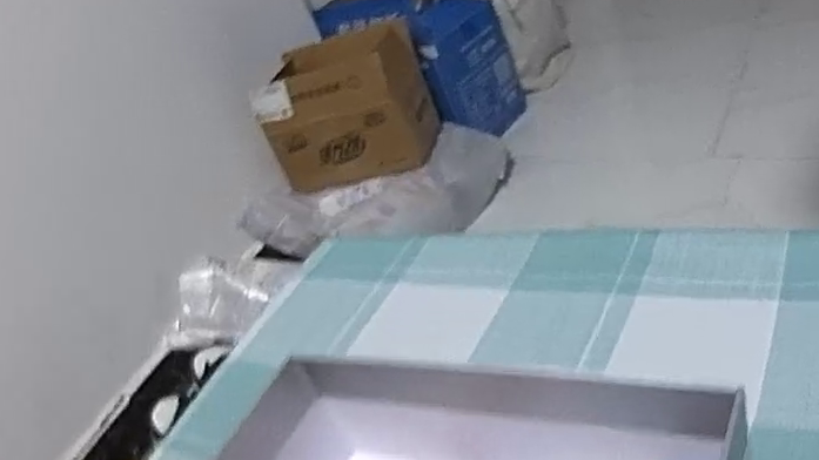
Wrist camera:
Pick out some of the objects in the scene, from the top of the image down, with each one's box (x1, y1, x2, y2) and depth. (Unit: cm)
1. brown cardboard box: [251, 21, 439, 194], 113.6 cm
2. white plastic bag: [240, 124, 509, 257], 124.2 cm
3. white plastic bag: [162, 253, 298, 349], 110.7 cm

